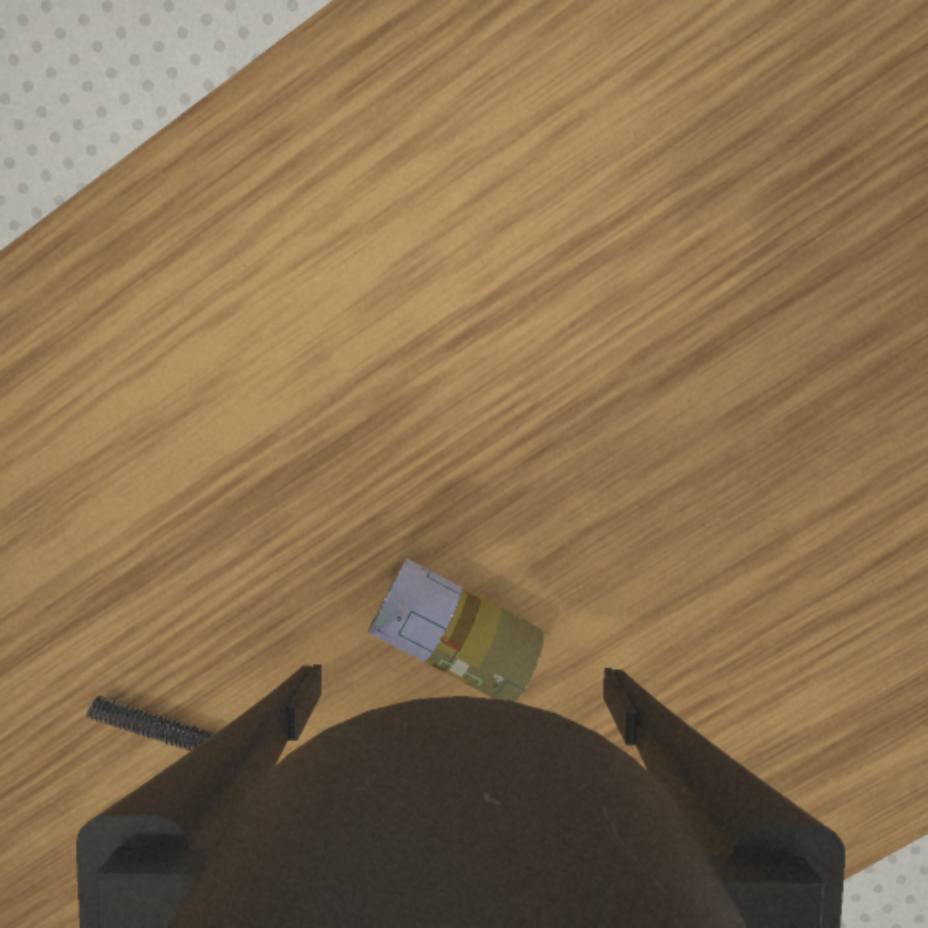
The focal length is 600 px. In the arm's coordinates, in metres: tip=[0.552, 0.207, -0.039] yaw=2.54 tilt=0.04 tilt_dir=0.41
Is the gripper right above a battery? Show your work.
Battery: at (458, 632)
Going straight down, the gripper lands at: (464, 651)
Gap right in the picture ≈ -0.003 m
Gap up in the picture ≈ 0.006 m
Picture right, in the arm's axes = (cos(yaw), sin(yaw)) = (cos(2.54), sin(2.54)) = (-0.824, 0.566)
Picture up, in the arm's axes = (-sin(yaw), cos(yaw)) = (-0.566, -0.824)
Move = gap right × picture right + gap up × picture up = -0.003 × (-0.824, 0.566) + 0.006 × (-0.566, -0.824) = (-0.001, -0.007) m
Goal = tip + move = (0.552, 0.207) + (-0.001, -0.007) = (0.551, 0.200) m
Length of the move = √((-0.001)² + (-0.007)²) = 0.007 m
Lined up (within 0.02 m)? 0.007 < 0.02, so yes
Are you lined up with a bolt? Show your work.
Bolt: at (146, 723)
Going straight down, the gripper lands at: (464, 651)
Gap right in the picture ≈ -0.107 m
Gap up in the picture ≈ -0.036 m
Picture right, in the arm's axes = (cos(yaw), sin(yaw)) = (cos(2.54), sin(2.54)) = (-0.824, 0.566)
Picture up, in the arm's axes = (-sin(yaw), cos(yaw)) = (-0.566, -0.824)
Move = gap right × picture right + gap up × picture up = -0.107 × (-0.824, 0.566) + (-0.036) × (-0.566, -0.824) = (0.109, -0.031) m
Goal = tip + move = (0.552, 0.207) + (0.109, -0.031) = (0.661, 0.176) m
Length of the move = √(0.109² + (-0.031)²) = 0.113 m
Lined up (within 0.02 m)? 0.113 ≥ 0.02, so no
